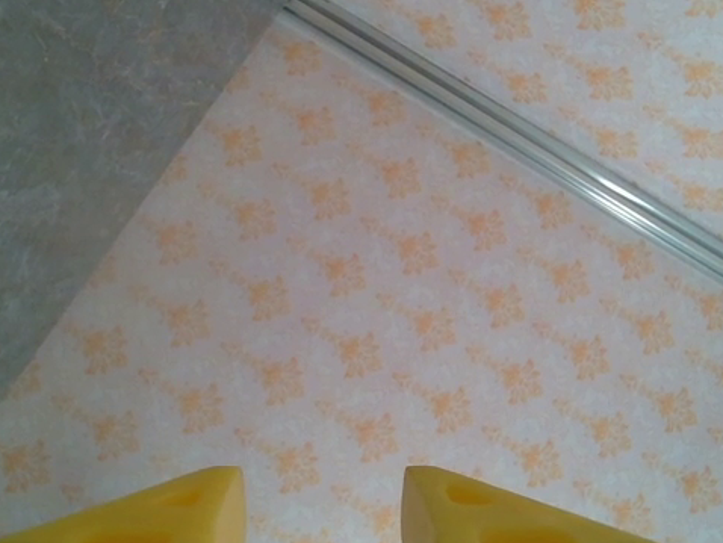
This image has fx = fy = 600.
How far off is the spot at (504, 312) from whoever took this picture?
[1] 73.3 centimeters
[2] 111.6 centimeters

1

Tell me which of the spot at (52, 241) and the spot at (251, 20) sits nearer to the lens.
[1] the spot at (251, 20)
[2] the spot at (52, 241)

2

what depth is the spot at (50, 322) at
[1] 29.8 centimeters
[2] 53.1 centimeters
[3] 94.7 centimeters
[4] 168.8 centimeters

2

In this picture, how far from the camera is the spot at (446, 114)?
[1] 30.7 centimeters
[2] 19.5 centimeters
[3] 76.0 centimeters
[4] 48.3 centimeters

3

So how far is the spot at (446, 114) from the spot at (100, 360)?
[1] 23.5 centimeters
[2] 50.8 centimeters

2

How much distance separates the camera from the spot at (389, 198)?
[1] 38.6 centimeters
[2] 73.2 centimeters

2

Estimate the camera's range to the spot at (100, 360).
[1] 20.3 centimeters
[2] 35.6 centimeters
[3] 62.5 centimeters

3

